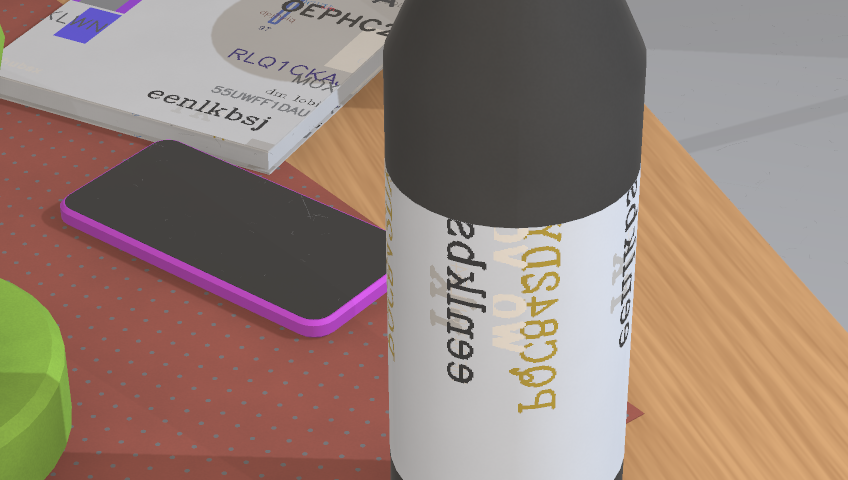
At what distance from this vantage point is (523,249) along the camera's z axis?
0.64 metres

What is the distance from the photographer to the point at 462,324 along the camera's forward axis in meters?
0.65

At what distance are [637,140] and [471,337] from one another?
76 mm

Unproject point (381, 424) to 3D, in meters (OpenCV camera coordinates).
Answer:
(-0.015, 0.066, 0.796)

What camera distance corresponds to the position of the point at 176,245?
876 millimetres

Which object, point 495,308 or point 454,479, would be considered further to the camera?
point 454,479

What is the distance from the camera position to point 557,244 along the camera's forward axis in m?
0.64

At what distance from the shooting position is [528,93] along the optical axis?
61.0 cm

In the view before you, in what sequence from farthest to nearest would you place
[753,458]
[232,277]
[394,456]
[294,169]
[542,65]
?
[294,169] > [232,277] > [753,458] > [394,456] > [542,65]

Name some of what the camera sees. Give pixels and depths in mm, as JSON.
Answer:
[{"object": "phone", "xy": [236, 236], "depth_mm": 881}]

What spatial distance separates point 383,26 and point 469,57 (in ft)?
1.34

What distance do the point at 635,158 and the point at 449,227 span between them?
58 millimetres

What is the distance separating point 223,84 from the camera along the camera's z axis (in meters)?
0.97

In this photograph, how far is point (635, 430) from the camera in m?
0.79

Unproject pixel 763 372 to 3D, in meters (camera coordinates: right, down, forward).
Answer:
(0.125, 0.049, 0.821)

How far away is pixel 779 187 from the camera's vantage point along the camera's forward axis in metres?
2.60

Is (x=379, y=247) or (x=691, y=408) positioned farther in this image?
(x=379, y=247)

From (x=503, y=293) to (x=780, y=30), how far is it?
2.33 metres
